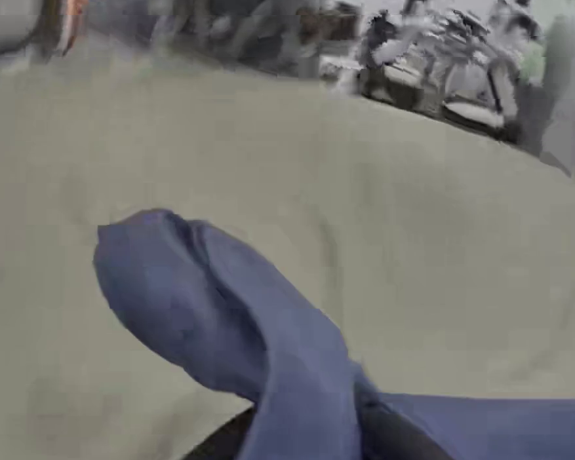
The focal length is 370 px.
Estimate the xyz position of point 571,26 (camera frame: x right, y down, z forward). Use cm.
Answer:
(248.1, -183.0, 233.7)

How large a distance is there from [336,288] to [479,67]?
369.9 centimetres

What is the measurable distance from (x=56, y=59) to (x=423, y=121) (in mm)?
1034

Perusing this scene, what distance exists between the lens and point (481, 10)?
14.757ft

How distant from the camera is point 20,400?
0.16 m

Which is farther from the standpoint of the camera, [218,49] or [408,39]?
[408,39]

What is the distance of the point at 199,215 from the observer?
1.149 feet

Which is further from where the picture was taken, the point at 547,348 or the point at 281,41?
the point at 281,41

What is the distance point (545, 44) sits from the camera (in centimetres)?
279.5

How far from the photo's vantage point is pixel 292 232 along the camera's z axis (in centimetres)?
35.3

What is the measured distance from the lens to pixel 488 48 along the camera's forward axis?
2420 millimetres

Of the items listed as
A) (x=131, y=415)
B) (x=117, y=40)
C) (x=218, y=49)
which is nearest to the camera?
(x=131, y=415)

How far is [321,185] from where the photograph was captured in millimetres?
457

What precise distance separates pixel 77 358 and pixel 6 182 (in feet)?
0.83

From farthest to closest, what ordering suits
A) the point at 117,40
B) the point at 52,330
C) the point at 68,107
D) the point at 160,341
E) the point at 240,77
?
1. the point at 117,40
2. the point at 240,77
3. the point at 68,107
4. the point at 52,330
5. the point at 160,341

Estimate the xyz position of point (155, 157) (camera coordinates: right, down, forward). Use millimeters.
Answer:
(-163, -88, 435)

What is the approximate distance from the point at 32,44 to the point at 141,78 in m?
0.60

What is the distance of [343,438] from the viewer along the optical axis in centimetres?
7.8

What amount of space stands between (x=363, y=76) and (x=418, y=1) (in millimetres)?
935

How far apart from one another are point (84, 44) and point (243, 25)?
73.0cm

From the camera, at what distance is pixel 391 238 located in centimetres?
38.0

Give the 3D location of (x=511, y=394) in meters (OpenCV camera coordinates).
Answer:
(0.160, 0.122, 0.222)

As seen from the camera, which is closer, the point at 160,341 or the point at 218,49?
the point at 160,341
